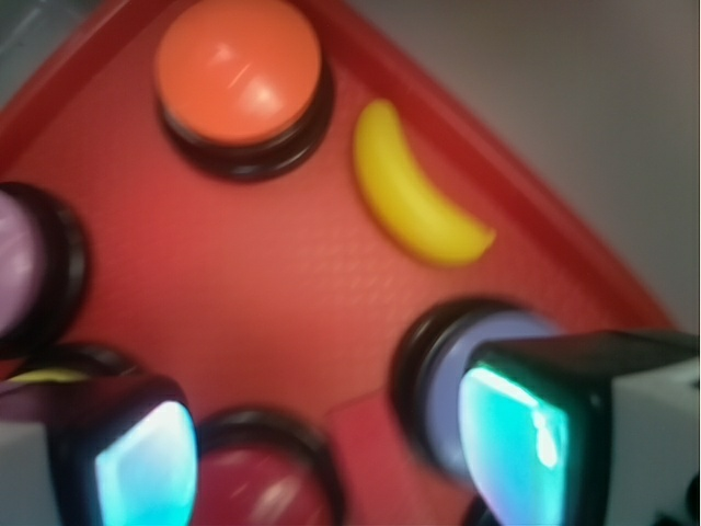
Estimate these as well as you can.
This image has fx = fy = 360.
Guess how far the spot at (x=124, y=326) is from the lens. A rough figure will do. -> 163 millimeters
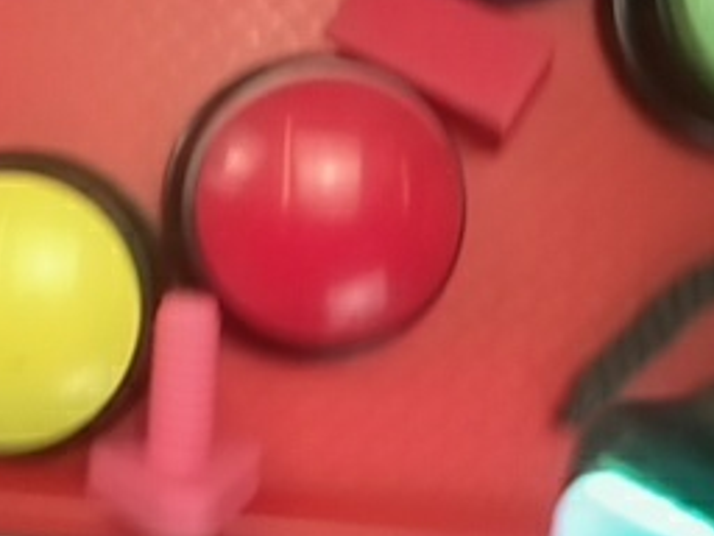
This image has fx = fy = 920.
Guess how far the spot at (x=327, y=101) is from the lens. A rough figure will do. -> 249 millimeters
